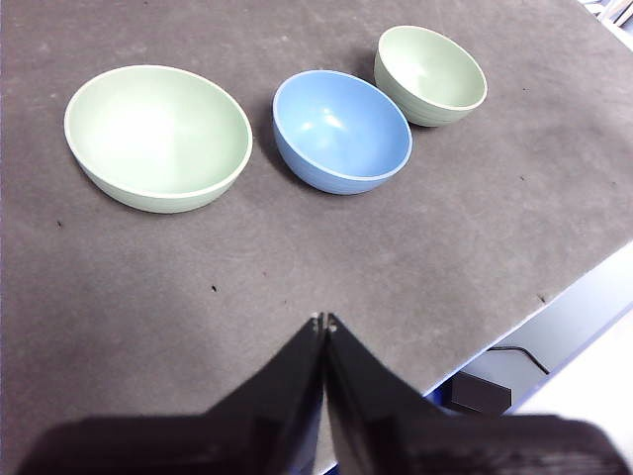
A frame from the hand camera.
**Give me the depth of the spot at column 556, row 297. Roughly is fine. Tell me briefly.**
0.46 m from the camera.

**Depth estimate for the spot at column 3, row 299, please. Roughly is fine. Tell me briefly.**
It's roughly 0.30 m from the lens.

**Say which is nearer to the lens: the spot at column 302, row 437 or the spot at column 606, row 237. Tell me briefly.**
The spot at column 302, row 437, by the look of it.

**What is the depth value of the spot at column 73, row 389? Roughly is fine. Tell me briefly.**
Estimated at 0.29 m.

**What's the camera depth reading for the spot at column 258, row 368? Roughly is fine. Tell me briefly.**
0.33 m or so.

